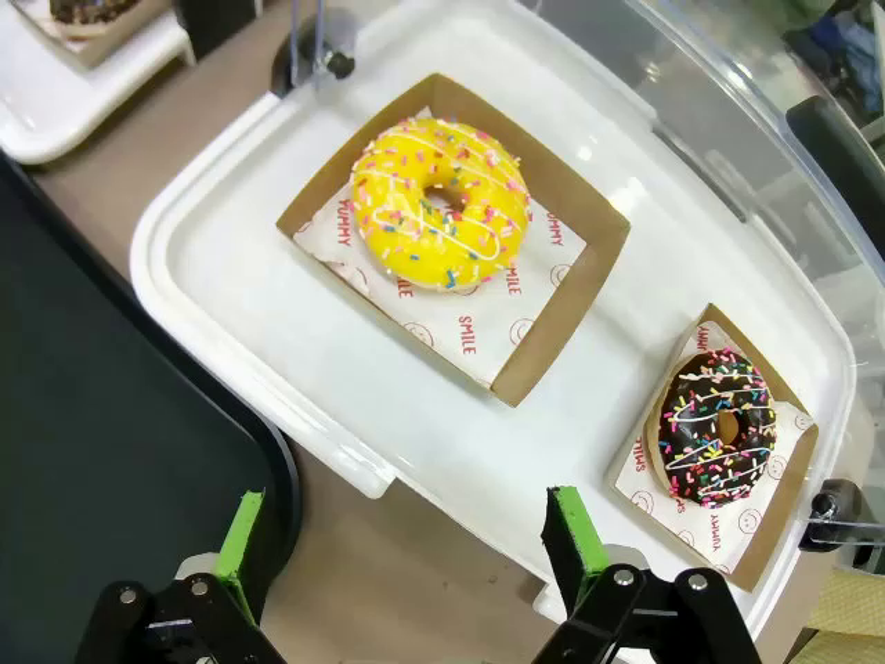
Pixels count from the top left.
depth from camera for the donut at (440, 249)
Depth: 22.8 centimeters.
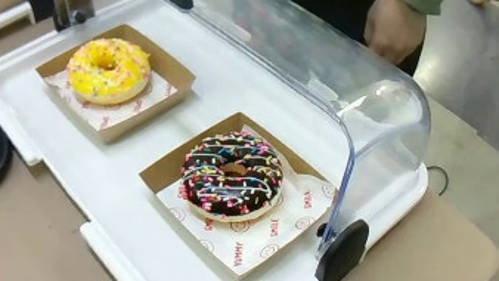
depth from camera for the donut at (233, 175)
Depth: 47.8 centimeters.
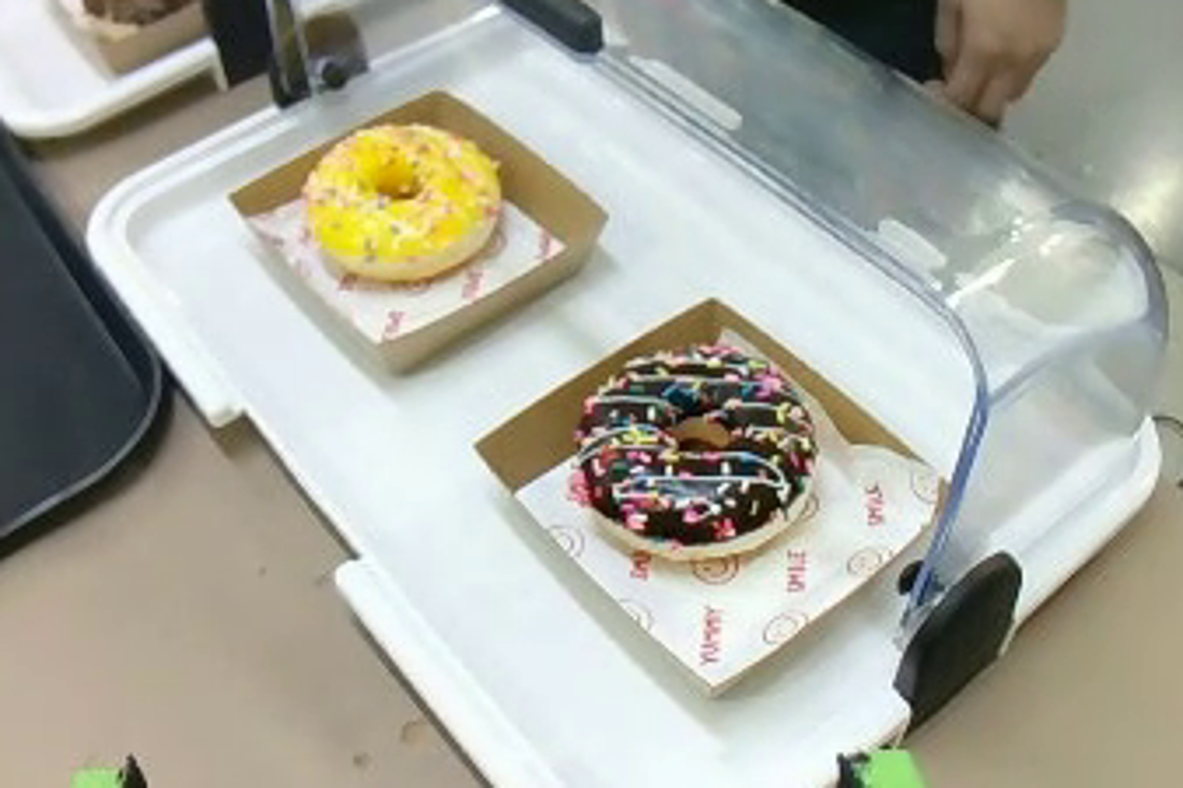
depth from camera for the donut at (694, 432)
Depth: 48.1 centimeters.
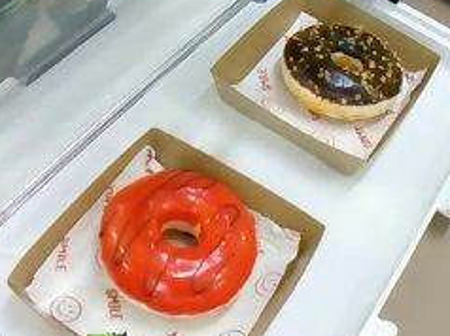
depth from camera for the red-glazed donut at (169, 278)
Depth: 37.3 centimeters.
